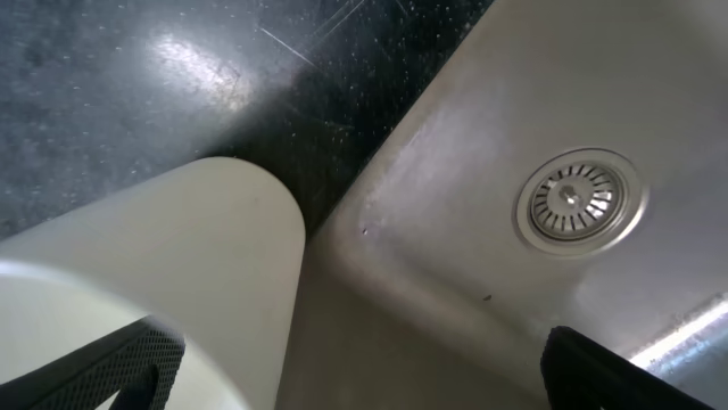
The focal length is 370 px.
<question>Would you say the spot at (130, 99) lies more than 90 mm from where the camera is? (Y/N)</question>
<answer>Y</answer>
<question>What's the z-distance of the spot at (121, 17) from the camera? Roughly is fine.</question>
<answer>128 mm</answer>
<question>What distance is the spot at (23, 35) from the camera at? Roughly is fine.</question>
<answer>133 mm</answer>
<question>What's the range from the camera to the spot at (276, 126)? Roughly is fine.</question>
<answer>147 mm</answer>
